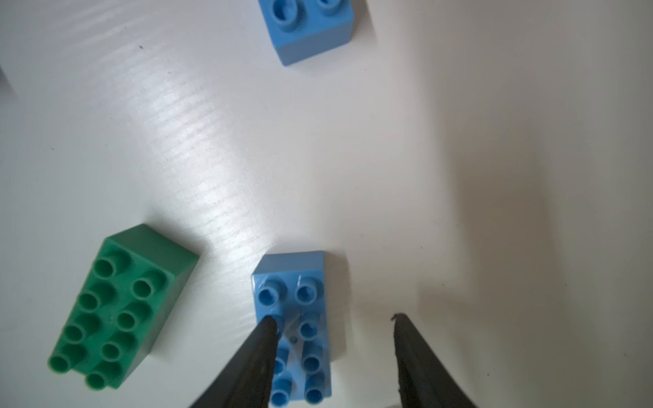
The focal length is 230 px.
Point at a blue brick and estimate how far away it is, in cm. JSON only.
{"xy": [309, 26], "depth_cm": 8.4}
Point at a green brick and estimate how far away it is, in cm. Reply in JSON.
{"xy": [141, 268], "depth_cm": 9.5}
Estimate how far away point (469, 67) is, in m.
0.11
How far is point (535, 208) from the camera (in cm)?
12.3
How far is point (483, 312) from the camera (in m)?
0.13
